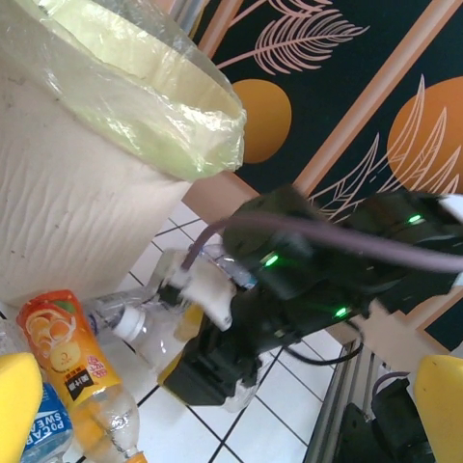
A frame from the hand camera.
Query: Are both of these false from the camera's view: 'the bottle at (102, 409) is left of the gripper' and 'the gripper is right of the bottle at (102, 409)'?
Result: No
Query: From the camera's view, which way, right or left, would the gripper need to slide to meet the bottle at (102, 409)?
Result: Left
